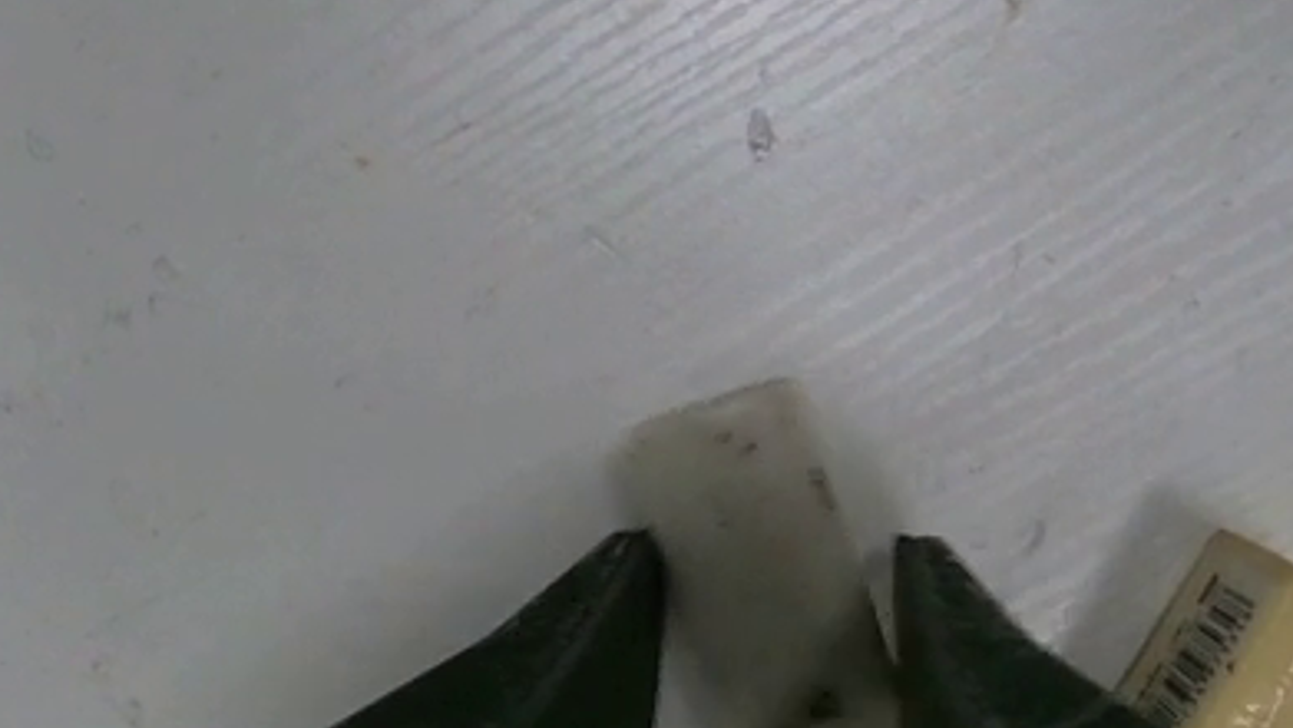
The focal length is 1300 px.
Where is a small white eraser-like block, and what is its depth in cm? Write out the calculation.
Position in the image: (725, 474)
Opposite edges: (692, 654), (868, 595)
Span in the image = √((868 - 692)² + (654 - 595)²) = 186 px
True span ≈ 2.2 cm
Distance = focal length × true span / span in the image = 1300 × 2.2 / 186 = 15.4 cm
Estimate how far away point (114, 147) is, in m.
0.142
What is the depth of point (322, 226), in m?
0.144
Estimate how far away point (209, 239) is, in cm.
14.4
